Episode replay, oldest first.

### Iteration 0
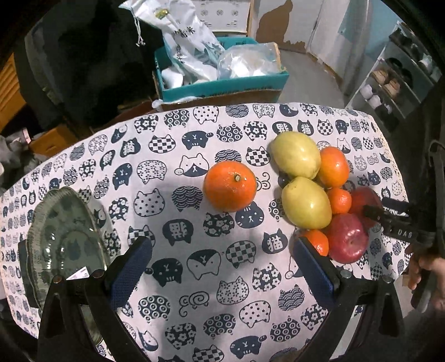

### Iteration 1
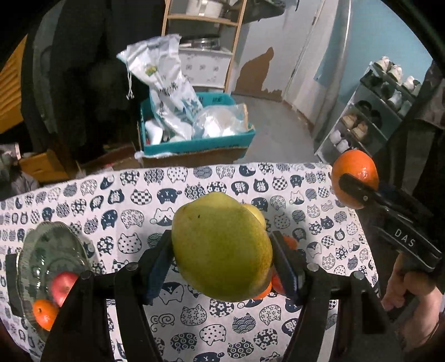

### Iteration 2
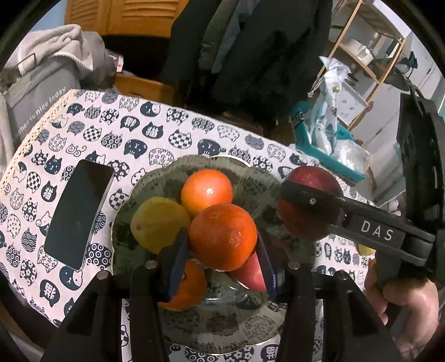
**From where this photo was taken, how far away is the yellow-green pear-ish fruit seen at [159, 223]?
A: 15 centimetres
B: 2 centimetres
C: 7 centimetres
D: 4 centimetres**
A

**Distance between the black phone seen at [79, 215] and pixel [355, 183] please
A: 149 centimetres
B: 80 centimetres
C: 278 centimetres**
B

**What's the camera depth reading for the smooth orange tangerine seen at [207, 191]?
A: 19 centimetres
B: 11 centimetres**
A

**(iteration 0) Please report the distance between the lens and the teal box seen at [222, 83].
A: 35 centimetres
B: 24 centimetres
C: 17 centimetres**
A

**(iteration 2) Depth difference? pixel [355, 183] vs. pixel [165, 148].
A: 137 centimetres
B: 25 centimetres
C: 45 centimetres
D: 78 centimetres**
B

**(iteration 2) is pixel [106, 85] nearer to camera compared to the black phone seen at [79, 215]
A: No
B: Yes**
A

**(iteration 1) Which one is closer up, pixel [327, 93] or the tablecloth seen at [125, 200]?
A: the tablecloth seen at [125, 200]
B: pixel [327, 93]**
A

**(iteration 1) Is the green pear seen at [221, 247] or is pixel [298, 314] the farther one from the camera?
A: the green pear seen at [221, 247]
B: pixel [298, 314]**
B

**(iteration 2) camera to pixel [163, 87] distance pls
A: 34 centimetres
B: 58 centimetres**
B

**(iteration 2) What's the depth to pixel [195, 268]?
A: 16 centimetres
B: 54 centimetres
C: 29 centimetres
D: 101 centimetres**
A

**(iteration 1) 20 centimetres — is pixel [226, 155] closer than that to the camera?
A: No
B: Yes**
A

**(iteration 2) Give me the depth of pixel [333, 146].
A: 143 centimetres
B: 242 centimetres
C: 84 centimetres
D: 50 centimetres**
D

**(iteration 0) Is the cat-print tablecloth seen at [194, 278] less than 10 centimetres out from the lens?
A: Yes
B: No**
B

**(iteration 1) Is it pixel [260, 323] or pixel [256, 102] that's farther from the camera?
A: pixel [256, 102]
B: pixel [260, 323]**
A

